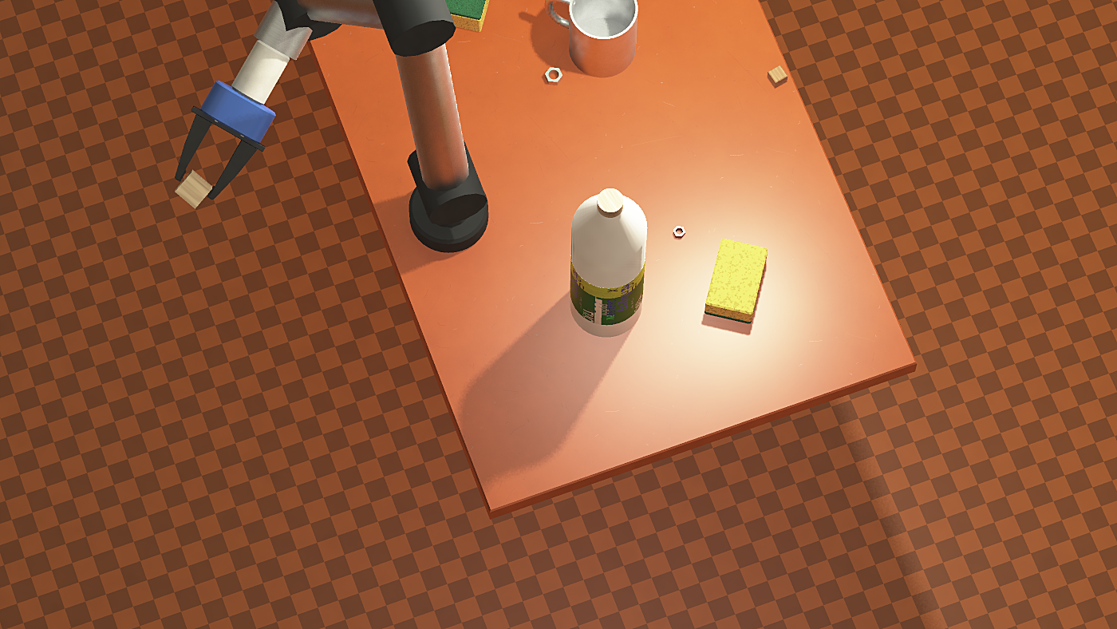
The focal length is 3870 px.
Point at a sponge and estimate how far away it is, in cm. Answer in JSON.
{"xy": [736, 281], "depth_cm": 467.4}
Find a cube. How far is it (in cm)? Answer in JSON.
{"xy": [777, 77], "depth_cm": 479.5}
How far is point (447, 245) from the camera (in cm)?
469.7
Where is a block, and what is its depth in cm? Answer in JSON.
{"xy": [193, 188], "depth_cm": 439.4}
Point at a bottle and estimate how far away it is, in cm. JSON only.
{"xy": [607, 263], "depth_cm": 447.0}
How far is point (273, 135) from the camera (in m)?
5.665
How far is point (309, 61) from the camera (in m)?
5.710
